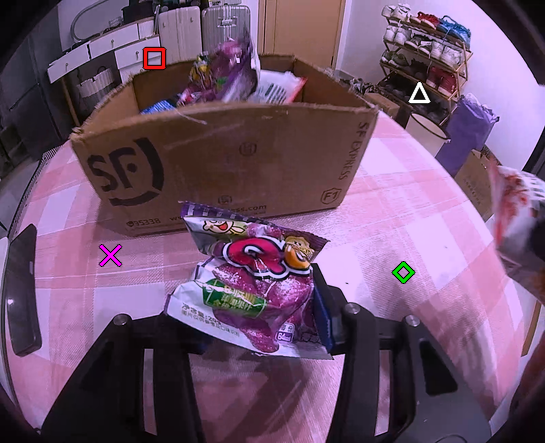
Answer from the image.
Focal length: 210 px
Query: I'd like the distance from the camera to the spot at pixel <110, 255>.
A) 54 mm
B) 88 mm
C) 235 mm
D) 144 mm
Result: D
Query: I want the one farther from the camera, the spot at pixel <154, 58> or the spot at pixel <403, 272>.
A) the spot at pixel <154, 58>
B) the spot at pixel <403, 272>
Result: A
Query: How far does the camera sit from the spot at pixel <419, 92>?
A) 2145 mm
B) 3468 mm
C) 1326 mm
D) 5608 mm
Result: C
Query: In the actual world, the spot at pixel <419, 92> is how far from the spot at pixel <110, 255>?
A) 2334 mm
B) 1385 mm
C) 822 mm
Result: A
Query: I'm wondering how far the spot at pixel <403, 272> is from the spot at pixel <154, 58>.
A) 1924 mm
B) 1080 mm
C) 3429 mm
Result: A
